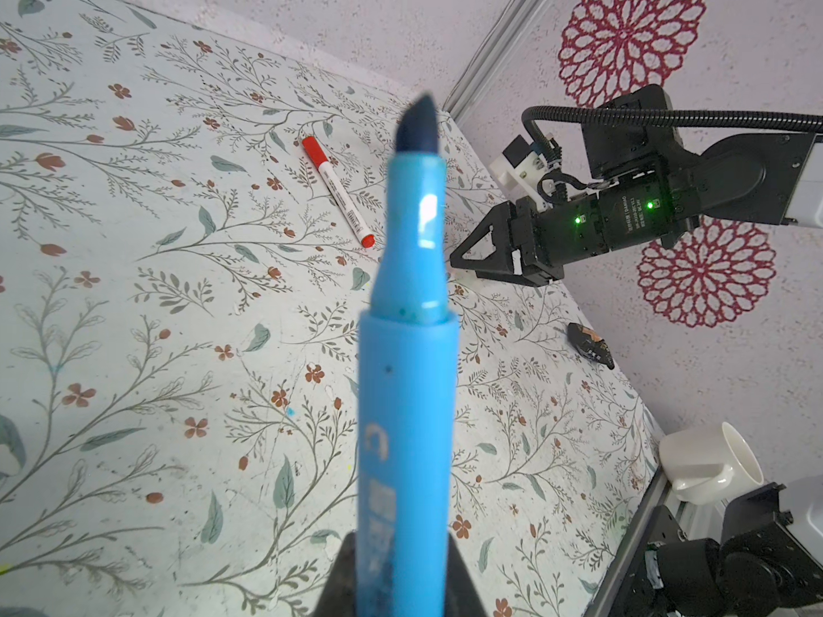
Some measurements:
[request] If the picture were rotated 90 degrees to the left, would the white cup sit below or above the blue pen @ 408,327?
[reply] Above.
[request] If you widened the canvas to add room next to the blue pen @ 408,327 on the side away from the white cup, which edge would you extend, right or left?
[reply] Left.
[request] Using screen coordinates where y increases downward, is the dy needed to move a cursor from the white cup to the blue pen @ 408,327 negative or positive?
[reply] Negative.
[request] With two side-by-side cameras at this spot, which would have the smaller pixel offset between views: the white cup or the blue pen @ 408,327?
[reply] The white cup.
